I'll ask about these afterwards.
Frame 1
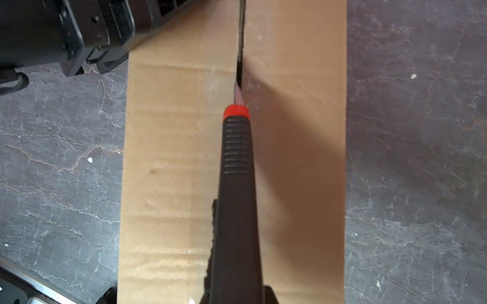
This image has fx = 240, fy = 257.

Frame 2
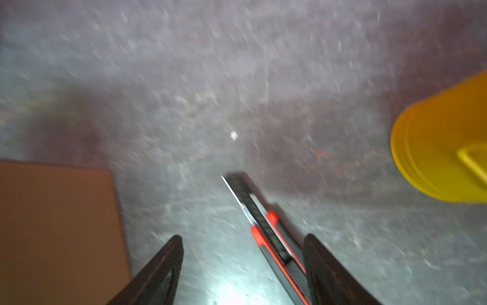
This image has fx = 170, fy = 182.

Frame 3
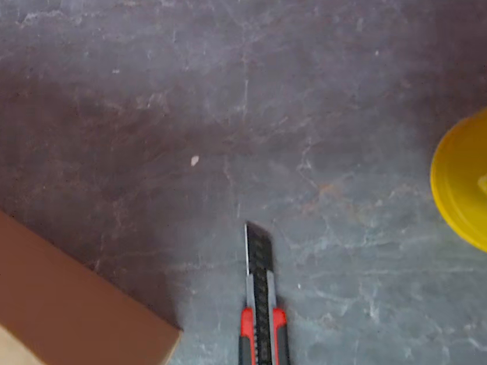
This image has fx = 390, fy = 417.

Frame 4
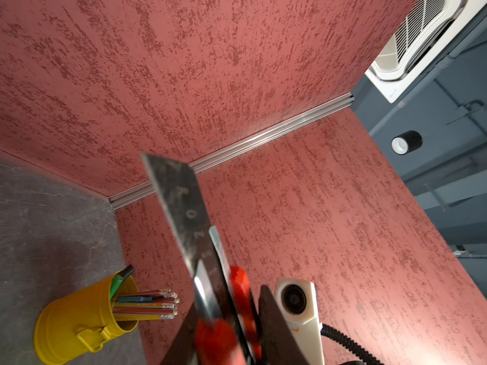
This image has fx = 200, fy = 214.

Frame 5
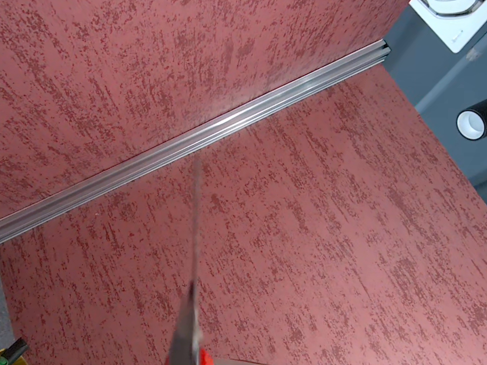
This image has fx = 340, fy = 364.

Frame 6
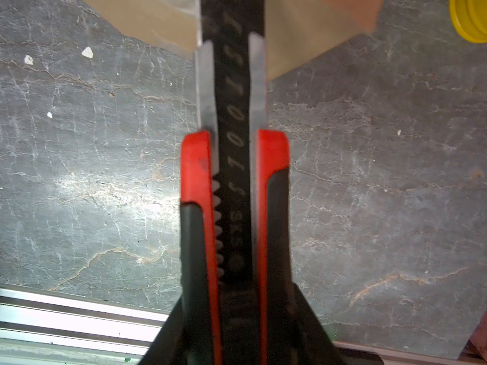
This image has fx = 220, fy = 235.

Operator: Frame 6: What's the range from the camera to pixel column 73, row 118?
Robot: Roughly 19.8cm from the viewpoint.
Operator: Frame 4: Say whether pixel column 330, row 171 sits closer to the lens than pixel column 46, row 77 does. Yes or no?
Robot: no
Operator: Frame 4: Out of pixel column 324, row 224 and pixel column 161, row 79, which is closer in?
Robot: Closer: pixel column 161, row 79
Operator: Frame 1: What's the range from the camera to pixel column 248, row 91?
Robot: Roughly 14.5cm.
